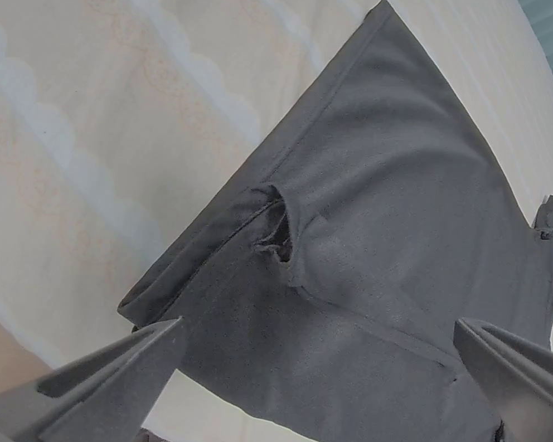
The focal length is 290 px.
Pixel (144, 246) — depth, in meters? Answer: Close to 0.121 m.
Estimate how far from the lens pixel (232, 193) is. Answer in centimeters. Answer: It's about 14.2 cm away.
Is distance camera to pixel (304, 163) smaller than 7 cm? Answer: No.
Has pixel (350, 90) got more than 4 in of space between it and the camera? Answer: Yes.
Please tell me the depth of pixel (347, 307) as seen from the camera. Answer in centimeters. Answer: Roughly 15.8 cm.
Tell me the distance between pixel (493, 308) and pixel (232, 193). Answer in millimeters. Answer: About 308 mm.
